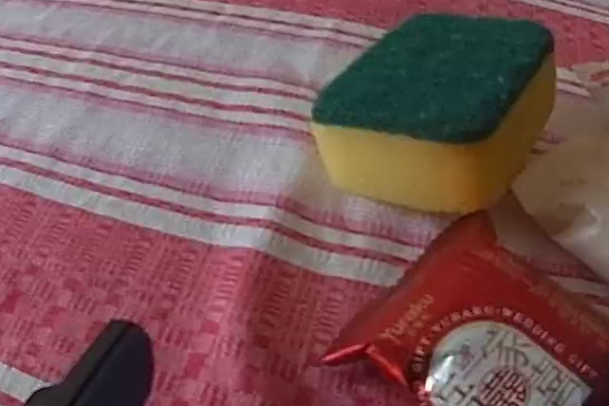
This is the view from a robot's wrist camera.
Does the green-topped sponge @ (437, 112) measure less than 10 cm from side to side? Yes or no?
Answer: yes
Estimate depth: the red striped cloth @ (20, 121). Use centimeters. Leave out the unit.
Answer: 17.6
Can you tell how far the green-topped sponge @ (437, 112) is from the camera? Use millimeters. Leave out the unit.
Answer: 157
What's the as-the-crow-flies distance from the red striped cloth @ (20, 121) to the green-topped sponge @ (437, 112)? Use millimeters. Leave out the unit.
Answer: 144
